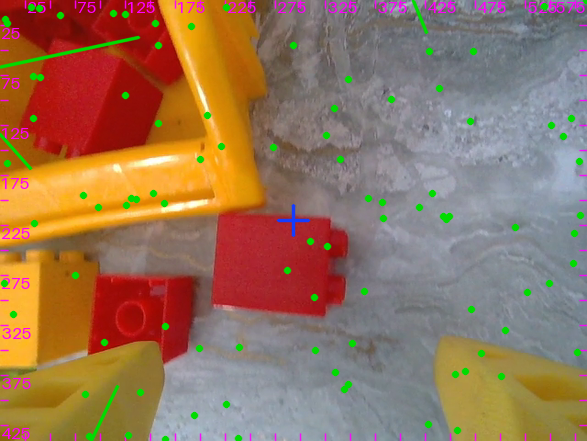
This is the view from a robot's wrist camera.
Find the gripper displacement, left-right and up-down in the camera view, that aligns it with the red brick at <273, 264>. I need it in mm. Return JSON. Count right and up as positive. {"right_mm": -8, "up_mm": 10}
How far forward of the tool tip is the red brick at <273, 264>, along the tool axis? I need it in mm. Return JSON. {"estimate_mm": 30}
